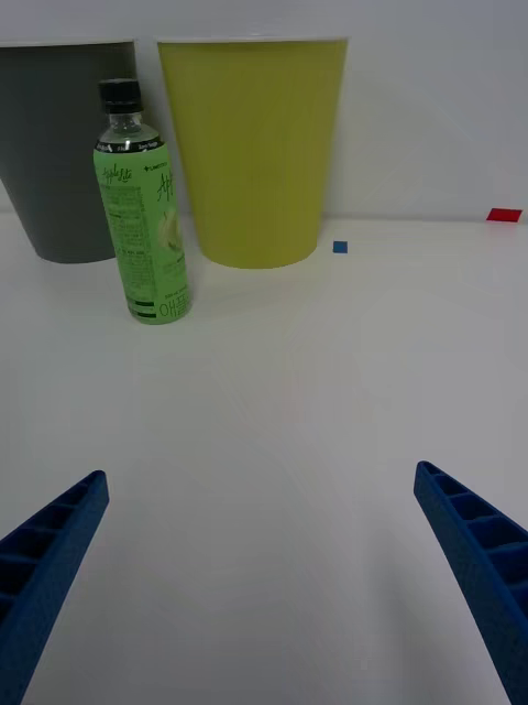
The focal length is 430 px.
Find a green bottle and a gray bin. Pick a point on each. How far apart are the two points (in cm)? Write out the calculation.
Green bottle: pixel (143, 214), depth ~ 36.2 cm
Gray bin: pixel (66, 153), depth ~ 46.1 cm
Gap in the image plane ~ 14.9 cm
Depth gap = 46.1 - 36.2 = 9.9 cm
Straight-line distance = sqrt(gap in the image plane**2 + depth gap**2) = sqrt(14.9**2 + 9.9**2) = 17.9 cm
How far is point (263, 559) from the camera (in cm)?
23.8
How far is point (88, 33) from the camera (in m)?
0.532
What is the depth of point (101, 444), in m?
0.306
